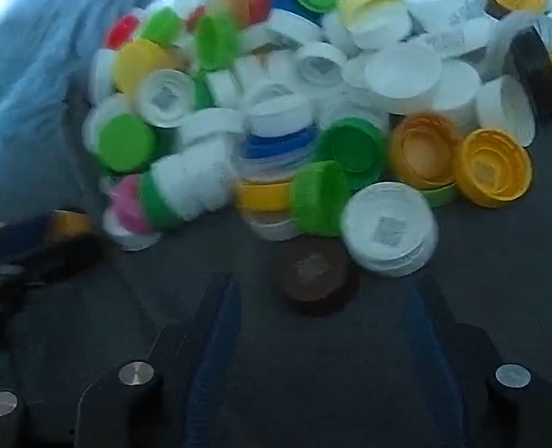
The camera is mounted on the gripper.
How far from the dark brown cap @ (314,275) is the white cap @ (390,228)?
A: 1.6 centimetres B: 3.4 centimetres
Answer: B
How far from the spot at (325,276) is the spot at (30,245)?
A: 12.9 centimetres B: 25.6 centimetres
Answer: A
How far from the spot at (293,400) is the spot at (78,268)?
A: 11.8 centimetres B: 18.3 centimetres
Answer: A
How far from the spot at (381,413) is the spot at (38,106)?
A: 60.4 centimetres B: 33.5 centimetres
Answer: B
Which of the spot at (381,413) or the dark brown cap @ (314,275) is the shorter distance from the camera?
A: the spot at (381,413) B: the dark brown cap @ (314,275)
Answer: A
Which is closer to where the photo was taken from, the white cap @ (390,228) or the spot at (30,245)?
A: the white cap @ (390,228) B: the spot at (30,245)
Answer: A
I'd like to know how much farther the spot at (38,106) is than the spot at (325,276) from where the camera is.
A: 31.9 centimetres B: 16.6 centimetres
Answer: B
Can you tell me whether the spot at (293,400) or the spot at (78,268) is closer to the camera?
A: the spot at (293,400) B: the spot at (78,268)
Answer: A
